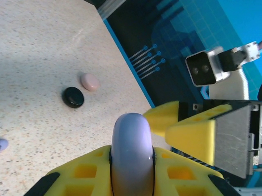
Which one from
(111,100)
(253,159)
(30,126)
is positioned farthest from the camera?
(111,100)

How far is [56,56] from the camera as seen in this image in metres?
0.376

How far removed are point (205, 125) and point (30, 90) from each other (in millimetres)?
290

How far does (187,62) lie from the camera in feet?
0.686

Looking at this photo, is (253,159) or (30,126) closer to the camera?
(253,159)

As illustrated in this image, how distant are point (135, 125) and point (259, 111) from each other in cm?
12.2

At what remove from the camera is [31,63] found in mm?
311

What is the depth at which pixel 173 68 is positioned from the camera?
688 millimetres

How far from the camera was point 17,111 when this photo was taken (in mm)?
251

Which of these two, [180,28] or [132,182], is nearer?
[132,182]

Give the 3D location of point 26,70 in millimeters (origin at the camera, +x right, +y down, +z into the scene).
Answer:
(-196, -52, 297)

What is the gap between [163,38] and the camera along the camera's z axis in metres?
0.681

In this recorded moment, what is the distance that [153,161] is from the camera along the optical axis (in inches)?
3.04

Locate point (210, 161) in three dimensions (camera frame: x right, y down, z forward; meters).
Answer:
(0.060, 0.048, 0.119)

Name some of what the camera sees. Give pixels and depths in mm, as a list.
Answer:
- case [131,151]: 70 mm

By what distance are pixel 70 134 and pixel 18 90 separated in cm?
11.8

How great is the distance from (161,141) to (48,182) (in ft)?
1.923

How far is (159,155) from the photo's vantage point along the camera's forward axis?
80mm
